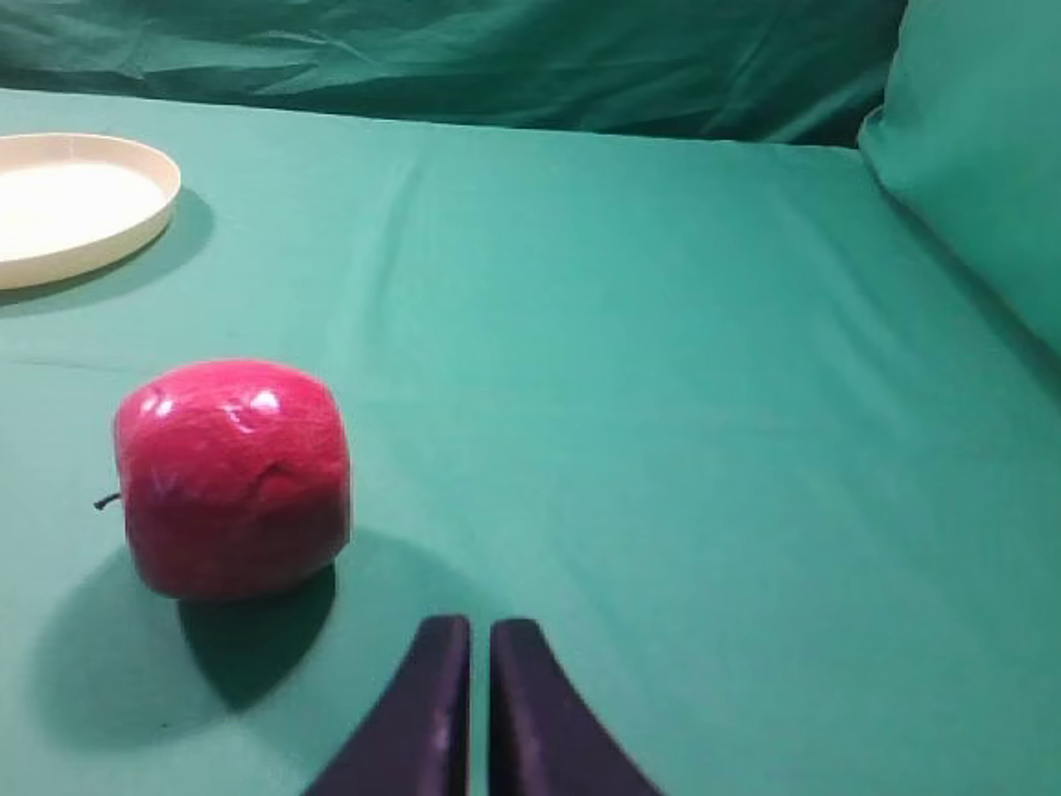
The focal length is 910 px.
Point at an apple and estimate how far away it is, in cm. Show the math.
Location: (233, 476)
Edge pixels: (225, 360), (243, 597)
Size in the image = √((243 − 225)² + (597 − 360)²) = 238 px
Real size ≈ 7.4 cm
Depth = focal length × real size ÷ size in the image = 910 × 7.4 ÷ 238 = 28.3 cm
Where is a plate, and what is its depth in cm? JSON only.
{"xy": [24, 207], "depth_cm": 53.5}
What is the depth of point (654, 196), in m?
0.573
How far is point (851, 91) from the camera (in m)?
0.657
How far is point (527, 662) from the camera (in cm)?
10.2
